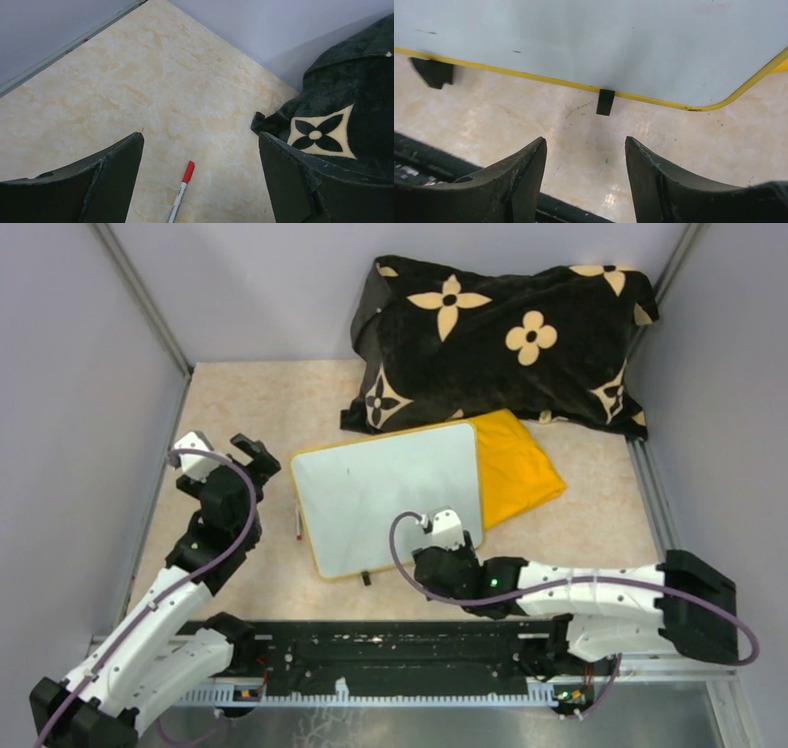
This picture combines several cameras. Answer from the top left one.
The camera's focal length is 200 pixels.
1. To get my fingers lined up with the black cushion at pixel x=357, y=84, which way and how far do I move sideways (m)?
Just about 0.312 m to the right.
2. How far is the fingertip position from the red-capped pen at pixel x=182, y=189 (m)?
It measures 0.234 m.
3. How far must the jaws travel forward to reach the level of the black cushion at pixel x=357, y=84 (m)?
Around 0.215 m to go.
